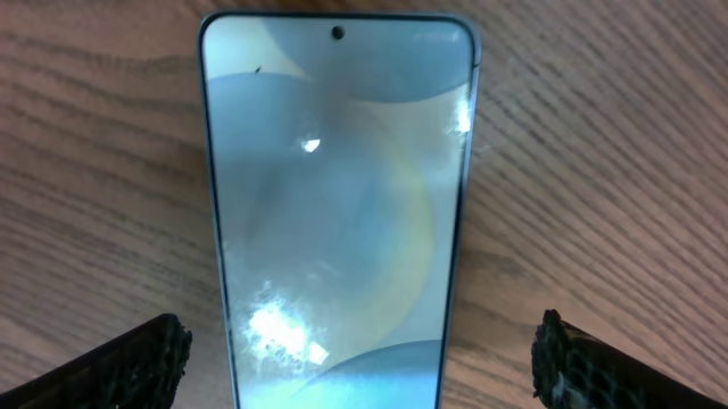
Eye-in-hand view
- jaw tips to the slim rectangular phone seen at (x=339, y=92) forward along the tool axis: 3.6cm
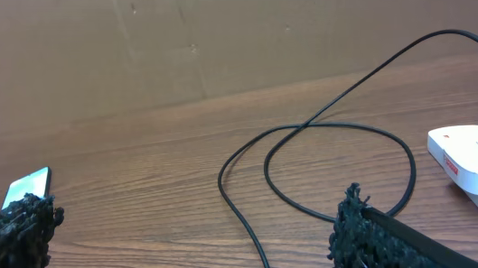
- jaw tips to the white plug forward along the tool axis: 18.2cm
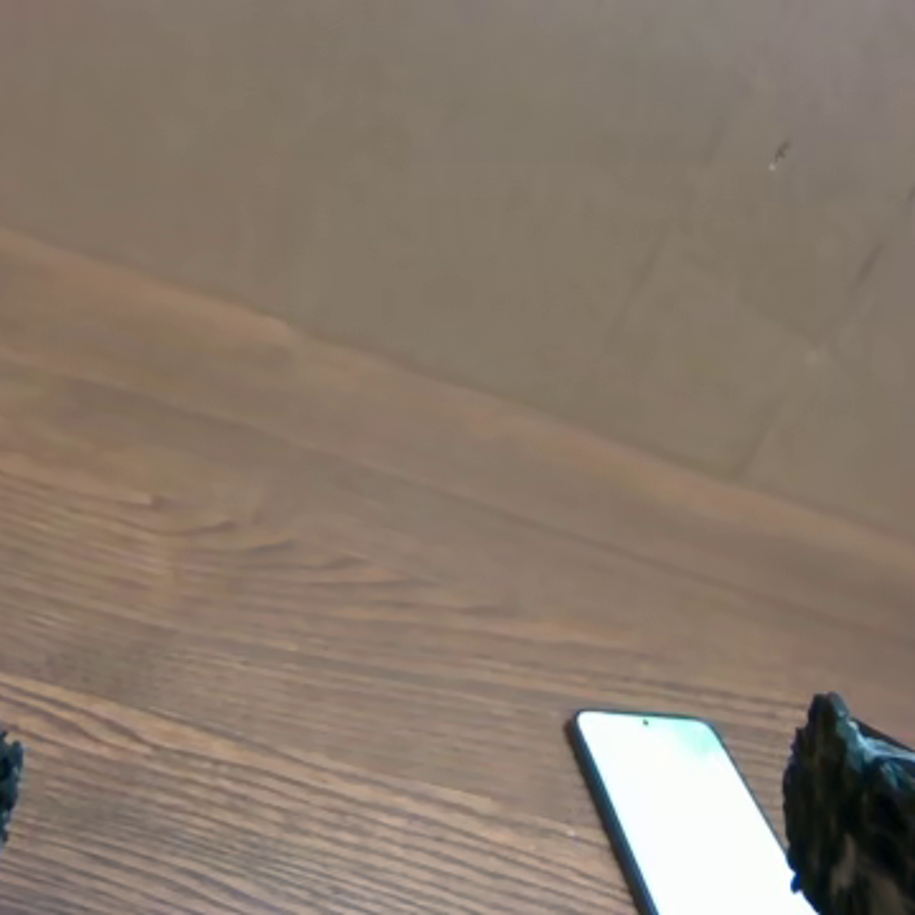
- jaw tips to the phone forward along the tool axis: 14.7cm
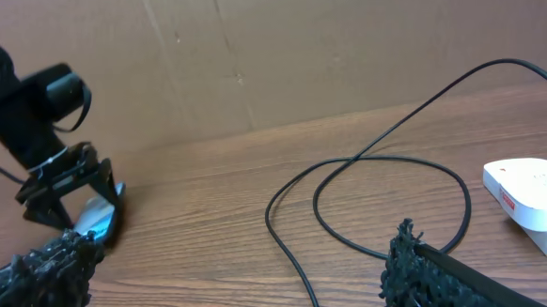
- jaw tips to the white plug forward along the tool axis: 18.2cm
